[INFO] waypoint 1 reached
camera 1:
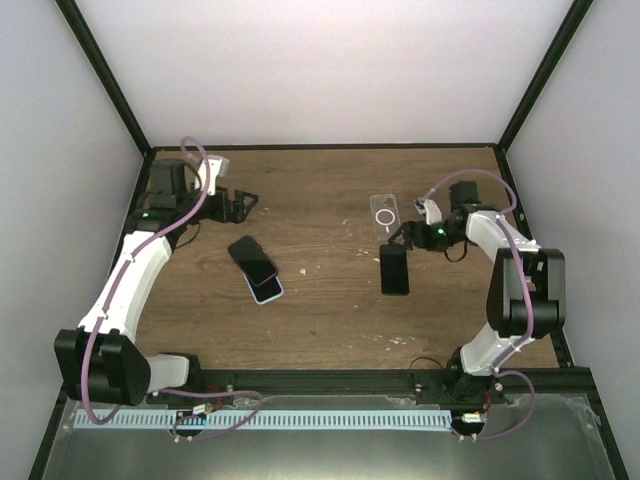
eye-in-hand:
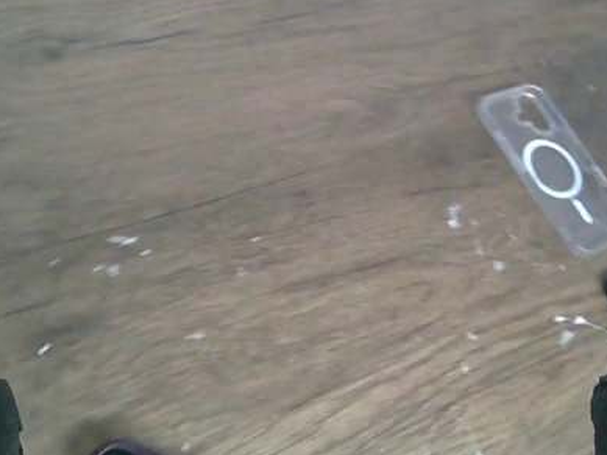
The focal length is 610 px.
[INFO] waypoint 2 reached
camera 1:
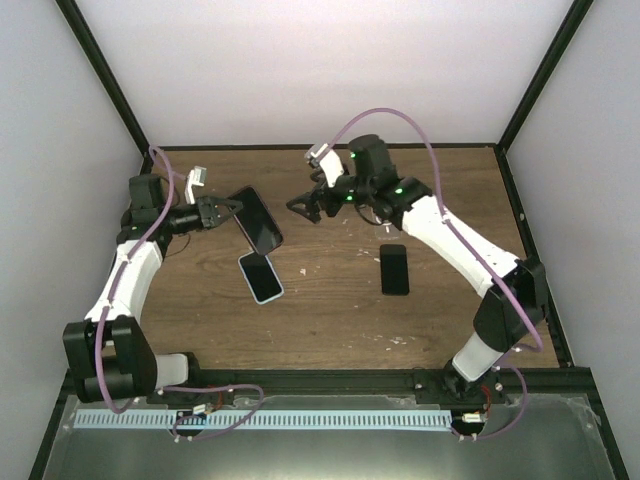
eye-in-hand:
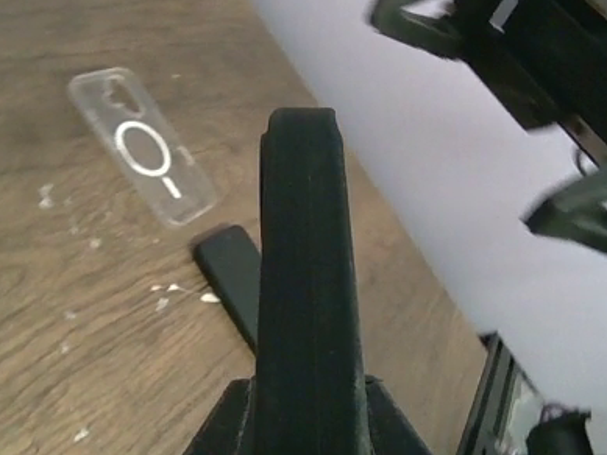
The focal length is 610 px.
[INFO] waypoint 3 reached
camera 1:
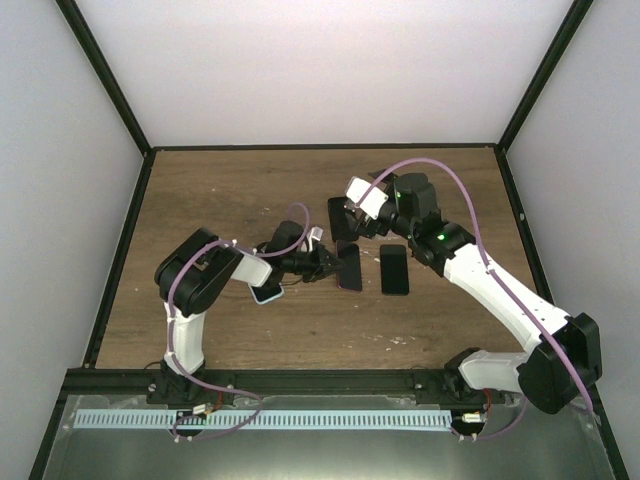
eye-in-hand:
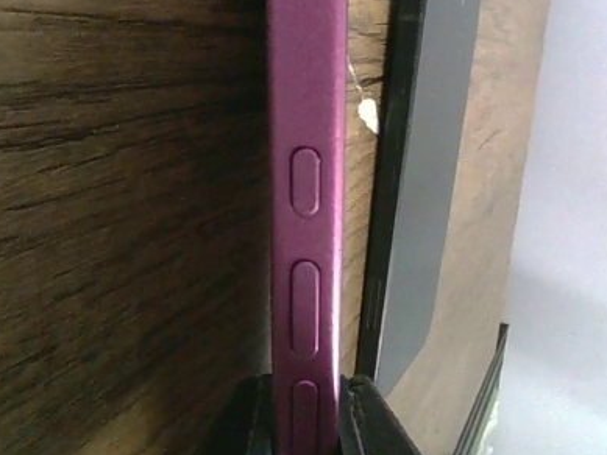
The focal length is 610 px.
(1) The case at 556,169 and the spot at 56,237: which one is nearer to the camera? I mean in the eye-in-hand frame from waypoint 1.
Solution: the spot at 56,237
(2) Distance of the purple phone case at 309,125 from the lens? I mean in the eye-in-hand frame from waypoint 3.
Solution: around 7.2cm
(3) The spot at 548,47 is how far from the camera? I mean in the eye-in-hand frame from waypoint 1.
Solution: around 58.5cm
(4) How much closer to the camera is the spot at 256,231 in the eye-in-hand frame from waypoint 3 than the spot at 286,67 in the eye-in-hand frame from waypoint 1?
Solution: 33.6cm
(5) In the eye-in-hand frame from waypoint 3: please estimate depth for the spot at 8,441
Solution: around 8.0cm
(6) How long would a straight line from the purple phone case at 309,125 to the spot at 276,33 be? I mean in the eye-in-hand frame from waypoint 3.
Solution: around 1.1cm
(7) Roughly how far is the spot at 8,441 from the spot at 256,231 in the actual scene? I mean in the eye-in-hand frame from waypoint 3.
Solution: around 6.2cm
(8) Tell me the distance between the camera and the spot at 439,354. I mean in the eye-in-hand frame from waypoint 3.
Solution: around 34.5cm
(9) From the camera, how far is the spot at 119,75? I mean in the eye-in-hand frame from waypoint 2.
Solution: around 55.2cm
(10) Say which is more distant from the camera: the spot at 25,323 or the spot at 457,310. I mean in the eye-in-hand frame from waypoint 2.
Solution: the spot at 457,310
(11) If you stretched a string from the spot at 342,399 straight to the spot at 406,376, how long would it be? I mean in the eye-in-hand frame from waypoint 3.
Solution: around 20.6cm
